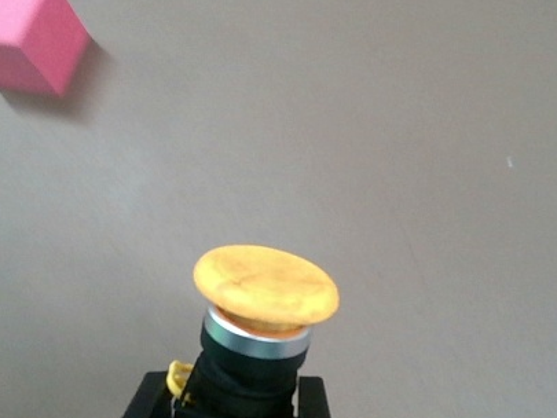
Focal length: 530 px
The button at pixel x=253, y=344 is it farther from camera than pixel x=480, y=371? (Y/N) N
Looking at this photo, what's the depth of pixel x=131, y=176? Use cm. The camera is 36.2cm from pixel x=131, y=176.
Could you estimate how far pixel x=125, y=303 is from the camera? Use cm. Around 32.7cm.
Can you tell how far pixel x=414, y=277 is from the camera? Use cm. About 31.3cm.
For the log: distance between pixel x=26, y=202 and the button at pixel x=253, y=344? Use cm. roughly 29.4cm
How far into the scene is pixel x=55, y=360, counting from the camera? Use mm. 318mm or so.
